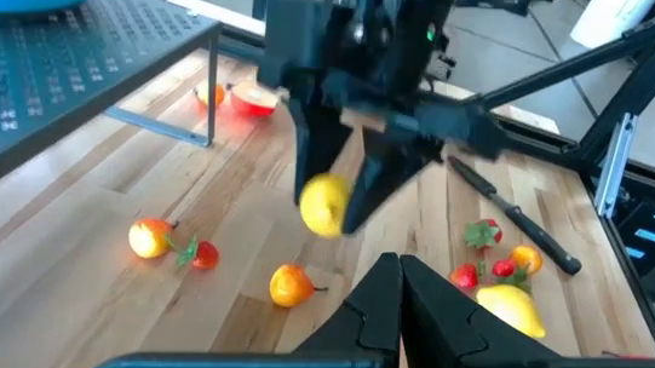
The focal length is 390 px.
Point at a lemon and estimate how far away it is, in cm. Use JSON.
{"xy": [501, 298], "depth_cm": 33.8}
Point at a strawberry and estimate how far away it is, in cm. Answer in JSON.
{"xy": [483, 235], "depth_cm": 41.8}
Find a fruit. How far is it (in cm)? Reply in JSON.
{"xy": [149, 230], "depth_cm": 30.3}
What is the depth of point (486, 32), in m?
4.15
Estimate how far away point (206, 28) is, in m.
0.34
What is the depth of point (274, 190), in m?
0.41
